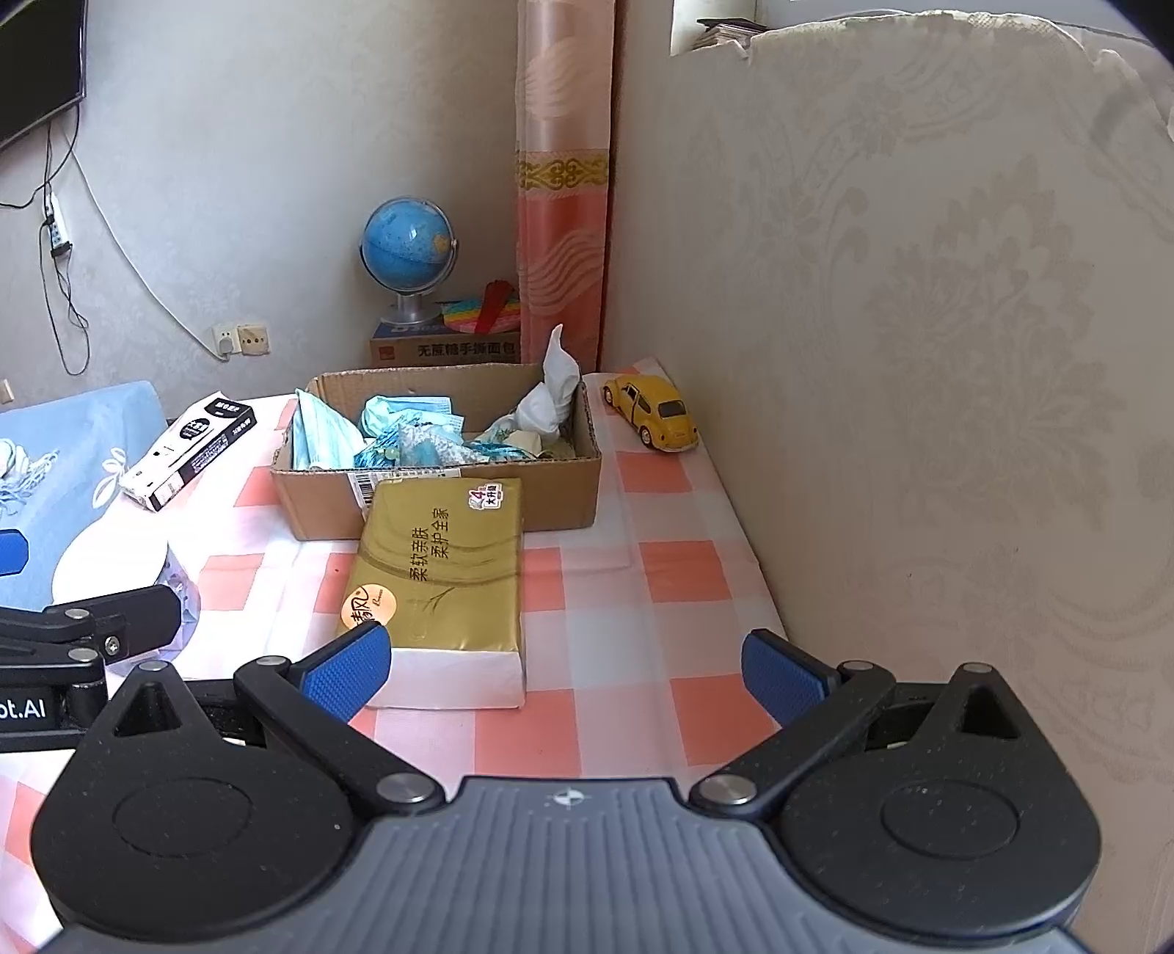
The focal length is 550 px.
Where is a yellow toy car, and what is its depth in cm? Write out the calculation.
Position in the image: (650, 402)
Endpoints: (635, 428), (676, 390)
Size in pixels = √((676 − 635)² + (428 − 390)²) = 56 px
Physical size ≈ 5.1 cm
Depth = focal length × physical size / size in pixels = 550 × 5.1 / 56 = 50.1 cm
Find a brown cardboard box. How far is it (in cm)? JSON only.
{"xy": [560, 492], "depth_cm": 36.9}
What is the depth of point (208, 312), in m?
1.167
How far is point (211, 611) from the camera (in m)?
0.321
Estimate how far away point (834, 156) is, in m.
0.235
